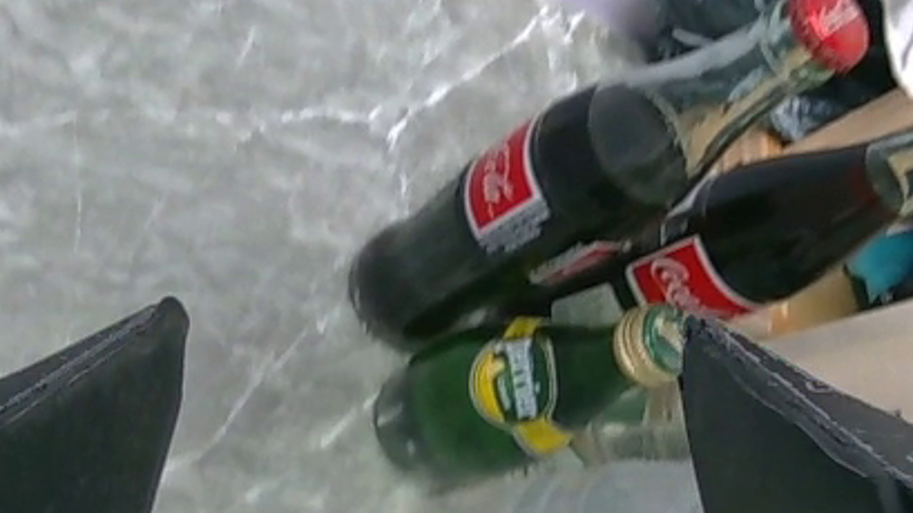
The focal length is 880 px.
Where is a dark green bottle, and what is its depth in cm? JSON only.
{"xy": [496, 398], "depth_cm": 35.2}
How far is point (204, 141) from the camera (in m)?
0.44
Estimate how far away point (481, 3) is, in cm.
57.8
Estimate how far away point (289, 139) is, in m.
0.47
